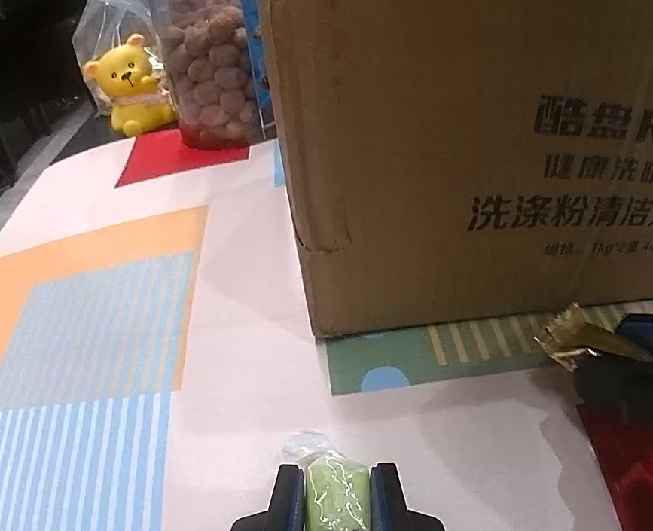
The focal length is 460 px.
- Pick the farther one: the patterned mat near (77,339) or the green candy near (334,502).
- The patterned mat.
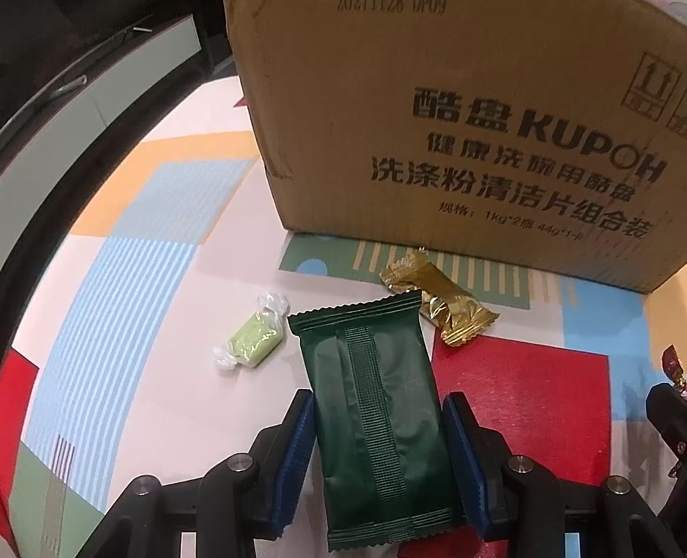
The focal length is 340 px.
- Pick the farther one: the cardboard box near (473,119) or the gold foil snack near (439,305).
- The gold foil snack.
